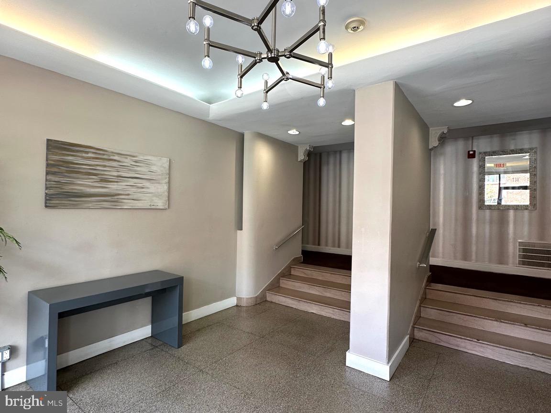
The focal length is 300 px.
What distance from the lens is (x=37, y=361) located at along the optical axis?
7.69ft

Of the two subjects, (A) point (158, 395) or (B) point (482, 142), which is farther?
(B) point (482, 142)

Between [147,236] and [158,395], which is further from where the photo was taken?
[147,236]

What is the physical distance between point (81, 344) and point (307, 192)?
18.0 feet

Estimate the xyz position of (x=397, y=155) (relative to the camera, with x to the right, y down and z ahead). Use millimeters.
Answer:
(1116, -469, 2727)

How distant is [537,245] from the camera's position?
480cm

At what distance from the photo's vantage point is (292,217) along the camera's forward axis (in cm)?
534

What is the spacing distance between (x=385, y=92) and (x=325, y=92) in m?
0.57

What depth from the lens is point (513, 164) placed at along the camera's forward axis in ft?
16.4

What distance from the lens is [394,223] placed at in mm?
2682

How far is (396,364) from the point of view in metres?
2.81

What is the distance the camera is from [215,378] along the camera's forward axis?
8.44 ft

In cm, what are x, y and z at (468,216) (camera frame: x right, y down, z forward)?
(346, 18, 535)

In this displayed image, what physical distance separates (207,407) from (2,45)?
3095 millimetres

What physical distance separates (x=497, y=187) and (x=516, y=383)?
11.7ft

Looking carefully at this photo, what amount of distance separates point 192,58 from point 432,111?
259 cm

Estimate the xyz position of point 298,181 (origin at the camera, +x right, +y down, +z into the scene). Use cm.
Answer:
(42, -46, 543)

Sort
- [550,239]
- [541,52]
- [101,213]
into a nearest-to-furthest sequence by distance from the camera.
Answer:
[541,52]
[101,213]
[550,239]

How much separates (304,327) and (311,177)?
425 centimetres

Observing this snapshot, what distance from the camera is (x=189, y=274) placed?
12.5ft

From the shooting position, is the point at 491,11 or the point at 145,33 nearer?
the point at 491,11

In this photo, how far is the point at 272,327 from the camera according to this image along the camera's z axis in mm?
3701

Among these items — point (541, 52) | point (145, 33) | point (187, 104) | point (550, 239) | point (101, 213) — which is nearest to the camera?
point (541, 52)
